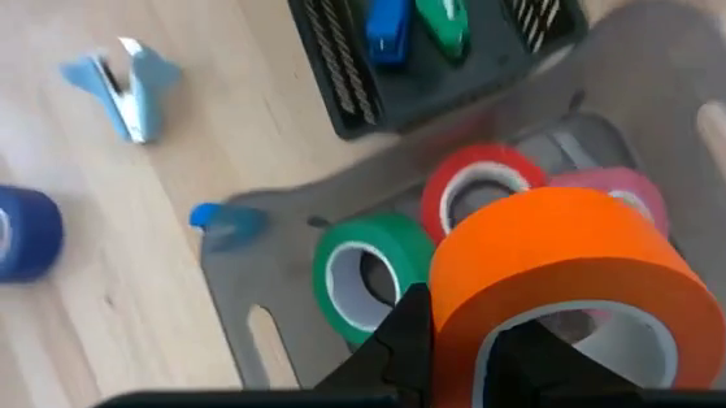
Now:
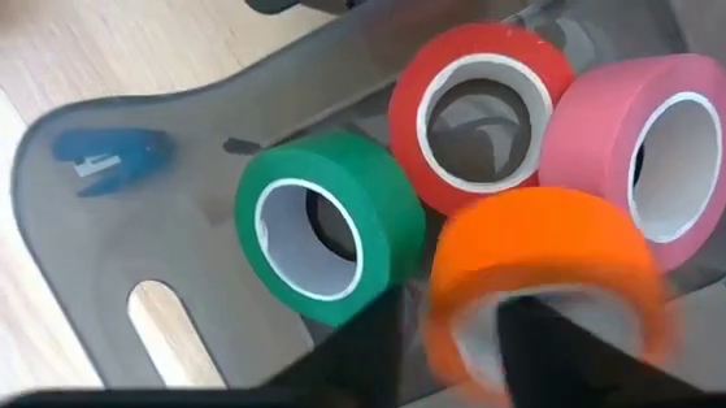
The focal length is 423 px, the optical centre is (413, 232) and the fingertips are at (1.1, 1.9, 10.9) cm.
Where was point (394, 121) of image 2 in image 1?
[425, 206]
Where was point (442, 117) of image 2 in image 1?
[458, 204]
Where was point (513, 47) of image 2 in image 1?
[507, 158]
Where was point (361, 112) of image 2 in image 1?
[403, 199]
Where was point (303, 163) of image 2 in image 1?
[367, 230]
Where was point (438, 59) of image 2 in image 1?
[456, 165]
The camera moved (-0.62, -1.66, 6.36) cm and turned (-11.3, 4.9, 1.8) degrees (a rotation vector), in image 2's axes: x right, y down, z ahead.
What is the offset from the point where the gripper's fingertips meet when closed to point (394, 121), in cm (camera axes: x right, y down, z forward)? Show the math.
In image 1: (425, 206)
Lens distortion: small
Corrected for the turn = (425, 206) rotated by (11.3, -4.9, -1.8) degrees = (386, 120)
Shift in x = 386 - 394 = -8 px, too small to triangulate
Depth: about 13.2 cm
Right of the camera = (x - centre x) * depth / focal length = (394 - 413) * 13.2 / 423 = -0.6 cm
Down from the camera = (y - centre y) * depth / focal length = (121 - 232) * 13.2 / 423 = -3.5 cm
From the fingertips = (right, down, depth) - fingertips = (-0.6, -3.5, 13.2) - (1.1, 1.9, 10.9) = (-1.7, -5.4, 2.3) cm
Is that point where the fingertips would close? no
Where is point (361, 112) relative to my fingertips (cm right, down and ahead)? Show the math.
In image 1: (403, 199)
Lens distortion: small
Corrected for the turn = (403, 199) rotated by (11.3, -4.9, -1.8) degrees = (363, 113)
Shift in x = 363 - 361 = 2 px, too small to triangulate
Depth: about 16.3 cm
Right of the camera = (x - centre x) * depth / focal length = (361 - 413) * 16.3 / 423 = -2.0 cm
Down from the camera = (y - centre y) * depth / focal length = (112 - 232) * 16.3 / 423 = -4.6 cm
From the fingertips = (right, down, depth) - fingertips = (-2.0, -4.6, 16.3) - (1.1, 1.9, 10.9) = (-3.1, -6.5, 5.4) cm
Is that point where the fingertips would close? no
